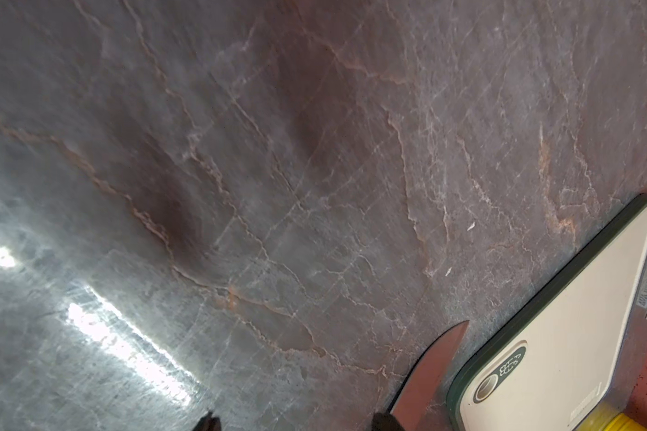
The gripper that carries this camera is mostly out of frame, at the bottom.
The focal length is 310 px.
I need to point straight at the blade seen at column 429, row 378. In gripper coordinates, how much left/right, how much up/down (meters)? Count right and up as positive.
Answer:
+0.102, -0.102
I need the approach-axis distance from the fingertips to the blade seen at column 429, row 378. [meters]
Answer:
0.112
